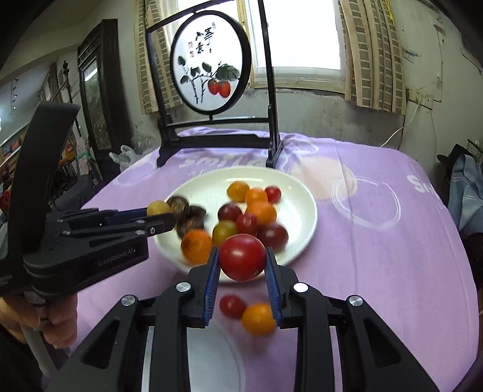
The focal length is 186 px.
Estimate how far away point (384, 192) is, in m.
0.296
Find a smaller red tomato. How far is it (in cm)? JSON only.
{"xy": [231, 306], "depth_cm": 17.6}
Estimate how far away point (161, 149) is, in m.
0.528
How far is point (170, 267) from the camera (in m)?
0.243
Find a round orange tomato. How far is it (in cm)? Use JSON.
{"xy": [257, 319], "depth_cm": 15.6}
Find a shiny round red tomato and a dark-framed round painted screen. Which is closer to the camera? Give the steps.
Shiny round red tomato: pixel (241, 256), depth ≈ 10.5 cm
Dark-framed round painted screen: pixel (210, 72), depth ≈ 36.4 cm
Comparison: 10.5 < 36.4
Closer: shiny round red tomato
